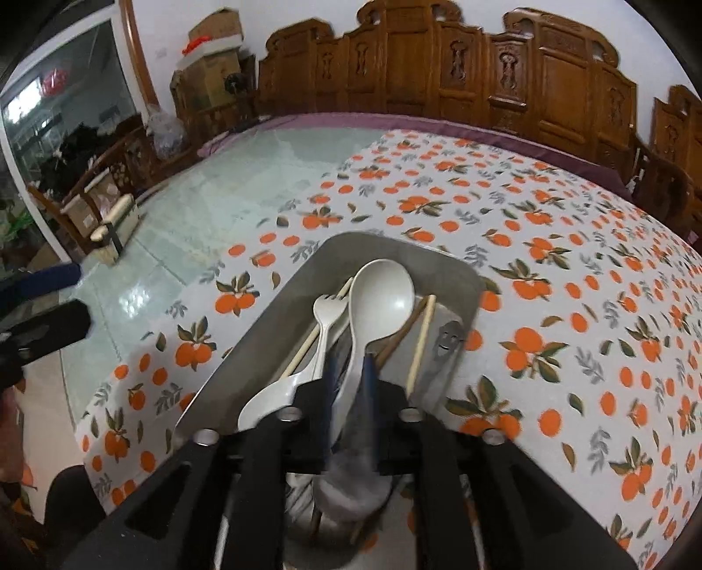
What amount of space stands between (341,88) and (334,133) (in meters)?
0.872

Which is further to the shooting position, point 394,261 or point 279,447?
point 394,261

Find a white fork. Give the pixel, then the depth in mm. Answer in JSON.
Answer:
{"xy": [327, 316], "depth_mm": 193}

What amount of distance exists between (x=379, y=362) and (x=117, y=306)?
38.7 centimetres

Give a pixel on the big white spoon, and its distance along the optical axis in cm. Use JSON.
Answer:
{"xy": [383, 295], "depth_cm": 20.5}

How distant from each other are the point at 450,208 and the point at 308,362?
9.74 inches

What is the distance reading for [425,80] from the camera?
2.864ft

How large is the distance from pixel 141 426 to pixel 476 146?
67.1cm

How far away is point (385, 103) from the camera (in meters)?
1.038

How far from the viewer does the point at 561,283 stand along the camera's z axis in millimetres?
211

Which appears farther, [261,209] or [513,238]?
[261,209]

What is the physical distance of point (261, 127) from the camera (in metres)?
1.244

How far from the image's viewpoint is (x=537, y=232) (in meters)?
0.261

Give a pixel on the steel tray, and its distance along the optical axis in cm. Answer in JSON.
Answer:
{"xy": [461, 280], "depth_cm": 17.9}

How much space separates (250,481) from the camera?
0.160 feet

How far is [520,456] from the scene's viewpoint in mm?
53

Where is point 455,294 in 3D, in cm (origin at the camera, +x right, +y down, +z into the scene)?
(8.0, -0.1, 19.2)

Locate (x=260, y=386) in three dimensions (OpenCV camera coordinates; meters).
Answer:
(-0.066, 0.066, 0.185)

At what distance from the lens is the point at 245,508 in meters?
0.041

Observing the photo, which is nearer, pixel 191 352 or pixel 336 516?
pixel 336 516
